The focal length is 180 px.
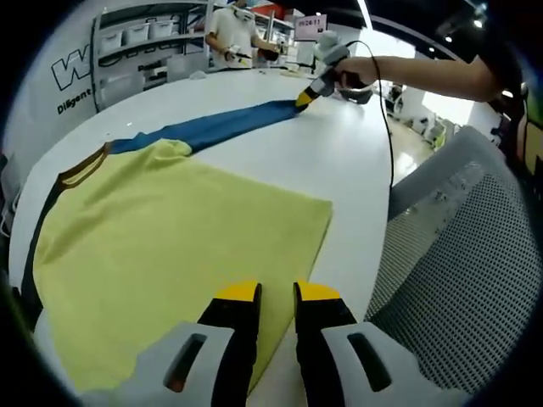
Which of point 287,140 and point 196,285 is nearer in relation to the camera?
point 196,285

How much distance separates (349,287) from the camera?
12.6cm

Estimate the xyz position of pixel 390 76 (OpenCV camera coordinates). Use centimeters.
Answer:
(22.2, -24.4, 22.9)

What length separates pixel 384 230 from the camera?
17.2 centimetres

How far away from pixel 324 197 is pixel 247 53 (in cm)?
148.7

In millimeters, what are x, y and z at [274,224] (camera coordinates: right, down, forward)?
(-1, 19, 162)

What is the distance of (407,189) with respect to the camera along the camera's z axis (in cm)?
20.9

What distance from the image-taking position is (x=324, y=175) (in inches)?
8.89

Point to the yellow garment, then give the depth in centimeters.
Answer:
(170, 246), 13.1 centimeters

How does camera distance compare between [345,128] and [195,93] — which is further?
[195,93]

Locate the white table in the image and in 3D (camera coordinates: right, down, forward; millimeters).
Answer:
(339, 153), at (106, -83, 277)

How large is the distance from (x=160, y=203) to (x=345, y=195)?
0.207 m

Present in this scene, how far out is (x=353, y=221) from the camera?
6.92 inches

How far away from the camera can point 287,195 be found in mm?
189

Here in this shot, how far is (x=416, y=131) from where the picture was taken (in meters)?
3.690

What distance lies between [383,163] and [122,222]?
0.394 m

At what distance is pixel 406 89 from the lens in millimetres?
3257

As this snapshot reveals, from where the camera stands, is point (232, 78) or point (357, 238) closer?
point (357, 238)

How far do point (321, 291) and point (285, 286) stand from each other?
0.126 ft
